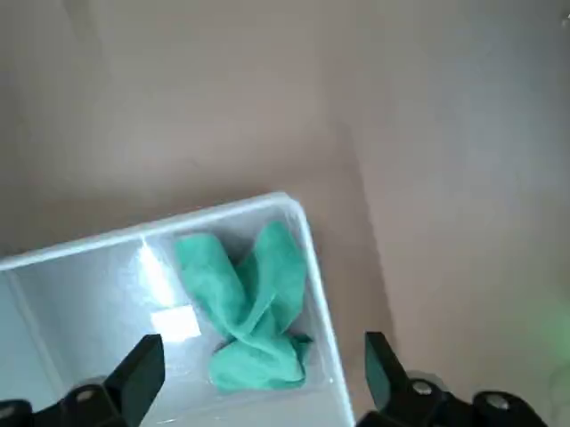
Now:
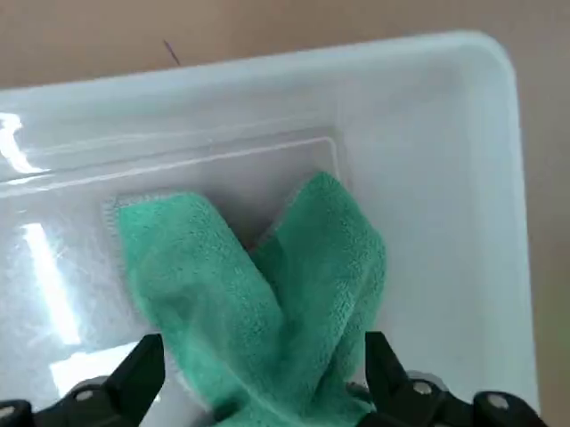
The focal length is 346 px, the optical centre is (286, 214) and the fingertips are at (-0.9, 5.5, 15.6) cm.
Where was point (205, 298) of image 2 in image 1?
[210, 287]
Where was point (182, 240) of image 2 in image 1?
[202, 257]
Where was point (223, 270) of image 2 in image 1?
[220, 275]
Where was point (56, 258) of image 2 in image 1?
[159, 264]
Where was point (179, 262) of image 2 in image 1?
[201, 268]
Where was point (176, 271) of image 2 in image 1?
[200, 273]
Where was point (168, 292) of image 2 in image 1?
[196, 283]
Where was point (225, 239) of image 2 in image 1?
[222, 260]
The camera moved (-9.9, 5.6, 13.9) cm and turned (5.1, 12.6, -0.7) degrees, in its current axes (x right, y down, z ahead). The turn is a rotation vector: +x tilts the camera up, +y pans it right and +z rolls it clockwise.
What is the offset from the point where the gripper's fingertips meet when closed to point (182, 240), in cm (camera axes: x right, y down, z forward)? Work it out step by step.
In image 1: (202, 257)
Lens distortion: small
Without the rotation = (202, 257) rotated by (-5.1, -12.6, 0.7) degrees = (112, 292)
Disparity in x = 112 - 182 = -70 px
Pixels from centre = 112 - 286 = -174 px
Depth = (focal length * move right - pixels from centre * move ahead) / disparity = (346 * (-9.9) - (-174) * 13.9) / (-70) = (-3425.4 - (-2418.6)) / (-70) = -1006.8 / (-70) = 14.4 cm
Right of the camera = (x - centre x) * depth / focal length = (182 - 286) * 14.4 / 346 = -4.3 cm
Down from the camera = (y - centre y) * depth / focal length = (240 - 214) * 14.4 / 346 = 1.1 cm
Offset = (right, down, depth) - fingertips = (-4.3, 1.1, 14.4) - (-0.9, 5.5, 15.6) = (-3.4, -4.4, -1.2) cm
Would the fingertips close on that exact spot? no
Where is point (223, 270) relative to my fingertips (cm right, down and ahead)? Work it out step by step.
In image 1: (220, 275)
Lens distortion: small
Without the rotation = (220, 275) rotated by (-5.1, -12.6, 0.7) degrees = (133, 312)
Disparity in x = 133 - 223 = -90 px
Pixels from centre = 133 - 286 = -153 px
Depth = (focal length * move right - pixels from centre * move ahead) / disparity = (346 * (-9.9) - (-153) * 13.9) / (-90) = (-3425.4 - (-2126.7)) / (-90) = -1298.7 / (-90) = 14.4 cm
Right of the camera = (x - centre x) * depth / focal length = (223 - 286) * 14.4 / 346 = -2.6 cm
Down from the camera = (y - centre y) * depth / focal length = (270 - 214) * 14.4 / 346 = 2.3 cm
Offset = (right, down, depth) - fingertips = (-2.6, 2.3, 14.4) - (-0.9, 5.5, 15.6) = (-1.7, -3.2, -1.2) cm
Would the fingertips close on that exact spot? no
